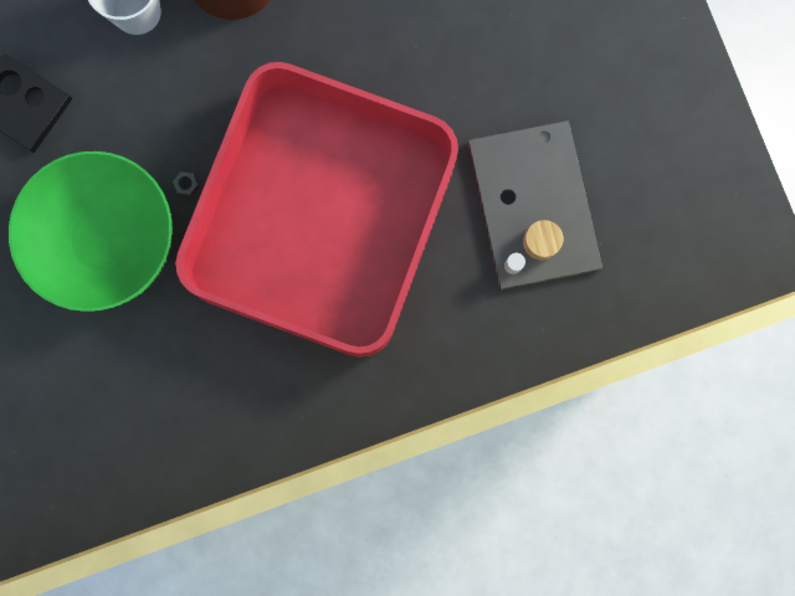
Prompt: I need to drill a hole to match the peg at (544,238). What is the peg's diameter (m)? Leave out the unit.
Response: 0.043

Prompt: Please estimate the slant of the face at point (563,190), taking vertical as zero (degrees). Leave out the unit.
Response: 90

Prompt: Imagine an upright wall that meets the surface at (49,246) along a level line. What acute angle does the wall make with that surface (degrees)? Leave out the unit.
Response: 56

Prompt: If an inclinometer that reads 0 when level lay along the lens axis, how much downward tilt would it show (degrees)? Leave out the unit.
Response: 83

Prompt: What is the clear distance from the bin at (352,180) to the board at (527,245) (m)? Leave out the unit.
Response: 0.021

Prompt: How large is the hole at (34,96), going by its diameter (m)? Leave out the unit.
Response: 0.023

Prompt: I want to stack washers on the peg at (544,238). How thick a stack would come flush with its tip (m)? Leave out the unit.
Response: 0.024

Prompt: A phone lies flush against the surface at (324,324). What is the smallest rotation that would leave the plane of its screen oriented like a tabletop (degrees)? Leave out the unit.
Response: 0

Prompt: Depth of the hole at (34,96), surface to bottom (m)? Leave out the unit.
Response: 0.008

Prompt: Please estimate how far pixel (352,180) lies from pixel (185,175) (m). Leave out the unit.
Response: 0.196

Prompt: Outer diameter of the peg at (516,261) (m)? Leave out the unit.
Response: 0.020

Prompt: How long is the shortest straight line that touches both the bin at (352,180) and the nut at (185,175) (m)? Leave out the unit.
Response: 0.021

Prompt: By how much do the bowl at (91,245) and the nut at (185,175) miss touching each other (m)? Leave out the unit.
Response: 0.026

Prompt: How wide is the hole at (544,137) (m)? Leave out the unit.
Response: 0.015

